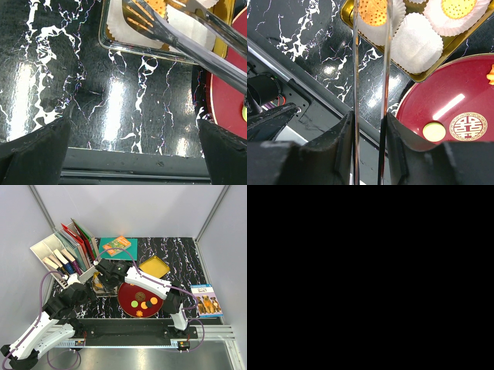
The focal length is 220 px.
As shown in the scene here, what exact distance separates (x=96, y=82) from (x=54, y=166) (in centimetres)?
19.7

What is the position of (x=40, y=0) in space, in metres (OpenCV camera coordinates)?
(-0.105, -0.117, 0.288)

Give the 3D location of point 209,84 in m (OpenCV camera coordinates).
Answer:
(0.130, -0.013, 0.328)

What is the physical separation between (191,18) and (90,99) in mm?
191

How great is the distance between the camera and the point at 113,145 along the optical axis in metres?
0.33

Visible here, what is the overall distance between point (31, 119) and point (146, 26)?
7.65 inches

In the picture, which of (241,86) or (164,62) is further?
(164,62)

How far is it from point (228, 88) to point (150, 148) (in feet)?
0.54

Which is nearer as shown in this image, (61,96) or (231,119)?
(61,96)

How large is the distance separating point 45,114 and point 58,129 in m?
0.18

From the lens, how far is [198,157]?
373mm

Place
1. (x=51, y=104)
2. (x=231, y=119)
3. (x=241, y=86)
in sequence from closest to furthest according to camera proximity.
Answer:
(x=241, y=86) < (x=51, y=104) < (x=231, y=119)

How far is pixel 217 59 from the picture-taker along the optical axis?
175 millimetres

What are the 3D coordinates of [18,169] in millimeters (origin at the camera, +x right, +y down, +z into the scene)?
(-40, 29, 86)

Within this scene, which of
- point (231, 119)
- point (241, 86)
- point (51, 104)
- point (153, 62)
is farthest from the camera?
point (231, 119)

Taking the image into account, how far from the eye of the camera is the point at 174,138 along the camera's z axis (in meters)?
0.35

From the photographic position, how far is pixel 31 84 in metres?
0.29

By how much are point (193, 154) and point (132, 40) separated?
0.21 metres

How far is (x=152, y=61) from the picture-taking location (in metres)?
0.33

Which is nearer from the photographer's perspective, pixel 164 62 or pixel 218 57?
pixel 218 57

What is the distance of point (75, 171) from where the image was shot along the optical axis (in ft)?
1.07

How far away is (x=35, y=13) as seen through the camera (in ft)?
0.94

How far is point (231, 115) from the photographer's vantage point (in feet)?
1.19
